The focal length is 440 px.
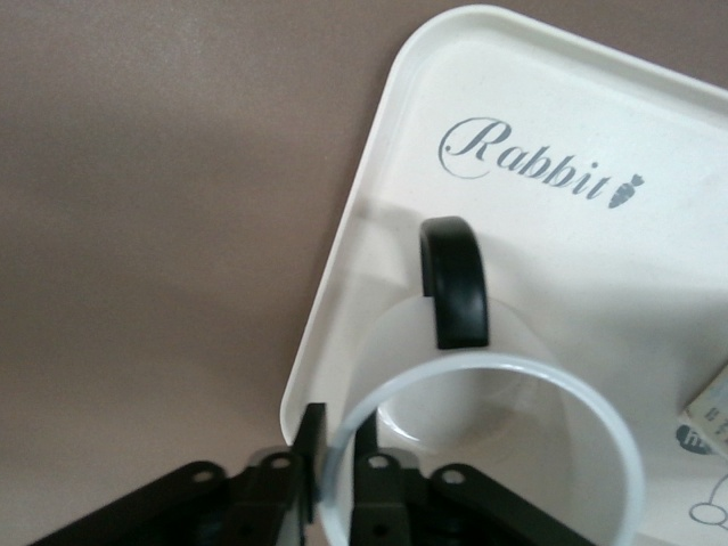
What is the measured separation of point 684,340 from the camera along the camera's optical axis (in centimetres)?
20.4

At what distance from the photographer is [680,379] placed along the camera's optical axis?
20.9 cm

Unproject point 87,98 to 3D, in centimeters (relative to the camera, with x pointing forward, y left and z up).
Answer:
(19.4, 12.2, 7.7)

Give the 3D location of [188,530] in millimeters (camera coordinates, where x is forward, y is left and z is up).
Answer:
(106, 43, -63)

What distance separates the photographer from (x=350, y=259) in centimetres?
20.2

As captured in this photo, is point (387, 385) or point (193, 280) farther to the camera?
point (193, 280)

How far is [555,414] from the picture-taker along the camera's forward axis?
191mm

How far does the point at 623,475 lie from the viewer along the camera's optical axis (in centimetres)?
13.6

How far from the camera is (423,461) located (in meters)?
0.216

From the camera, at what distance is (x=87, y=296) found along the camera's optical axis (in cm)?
21.6

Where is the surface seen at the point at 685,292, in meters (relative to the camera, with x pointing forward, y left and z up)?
(0.199, -0.147, -0.009)

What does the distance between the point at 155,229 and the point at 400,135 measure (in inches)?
4.75

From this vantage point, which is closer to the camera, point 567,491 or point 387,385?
point 387,385

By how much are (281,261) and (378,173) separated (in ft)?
0.198

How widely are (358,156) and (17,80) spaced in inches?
6.00

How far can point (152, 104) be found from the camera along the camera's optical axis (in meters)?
0.193

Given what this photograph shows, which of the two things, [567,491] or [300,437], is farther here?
[567,491]

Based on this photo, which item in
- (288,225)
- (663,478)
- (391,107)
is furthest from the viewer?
(663,478)

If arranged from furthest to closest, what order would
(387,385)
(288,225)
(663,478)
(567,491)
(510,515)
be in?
(663,478) → (288,225) → (567,491) → (387,385) → (510,515)

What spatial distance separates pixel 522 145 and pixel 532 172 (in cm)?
1.2

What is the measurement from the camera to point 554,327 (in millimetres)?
206

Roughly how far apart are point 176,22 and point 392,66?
0.308 feet
